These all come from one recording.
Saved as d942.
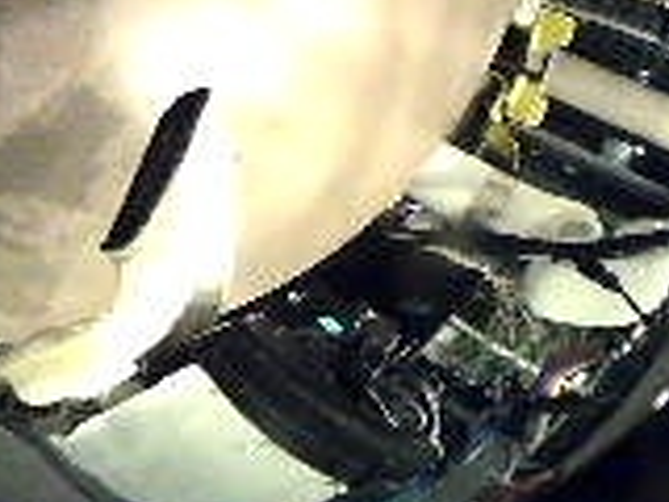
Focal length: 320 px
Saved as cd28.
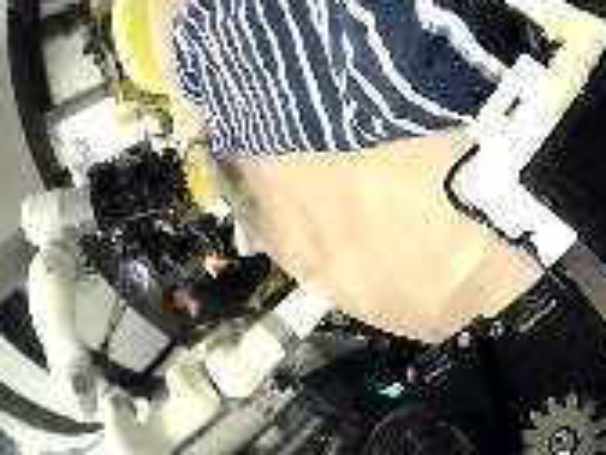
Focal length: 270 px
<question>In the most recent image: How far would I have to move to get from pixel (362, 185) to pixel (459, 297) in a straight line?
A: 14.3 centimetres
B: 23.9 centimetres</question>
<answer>A: 14.3 centimetres</answer>
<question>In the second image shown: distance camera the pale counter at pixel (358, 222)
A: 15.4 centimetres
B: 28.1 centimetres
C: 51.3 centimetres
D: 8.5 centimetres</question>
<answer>B: 28.1 centimetres</answer>
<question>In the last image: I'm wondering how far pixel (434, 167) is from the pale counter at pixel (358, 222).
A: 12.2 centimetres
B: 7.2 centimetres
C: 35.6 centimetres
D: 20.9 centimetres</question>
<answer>A: 12.2 centimetres</answer>
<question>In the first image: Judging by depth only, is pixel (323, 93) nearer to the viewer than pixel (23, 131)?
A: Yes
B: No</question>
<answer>B: No</answer>
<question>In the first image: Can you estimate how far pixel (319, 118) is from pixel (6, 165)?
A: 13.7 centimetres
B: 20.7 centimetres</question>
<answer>A: 13.7 centimetres</answer>
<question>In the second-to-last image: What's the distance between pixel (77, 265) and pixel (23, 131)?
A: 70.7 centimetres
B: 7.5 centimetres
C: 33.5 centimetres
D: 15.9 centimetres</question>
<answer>B: 7.5 centimetres</answer>
